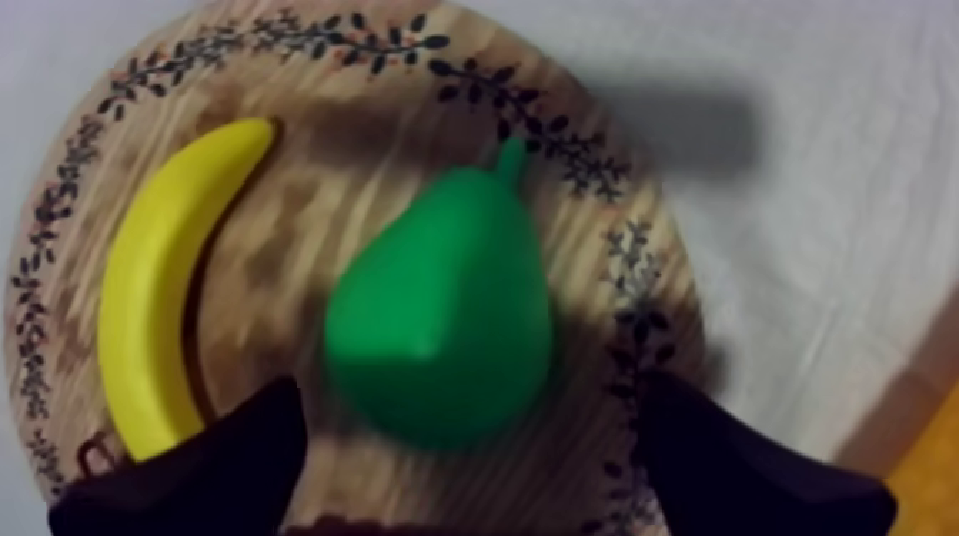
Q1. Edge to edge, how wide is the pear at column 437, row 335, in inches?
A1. 2.4 in

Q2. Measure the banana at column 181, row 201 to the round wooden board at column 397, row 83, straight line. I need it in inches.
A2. 3.3 in

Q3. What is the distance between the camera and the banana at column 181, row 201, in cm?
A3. 16.0 cm

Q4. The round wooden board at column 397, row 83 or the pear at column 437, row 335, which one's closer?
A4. The pear

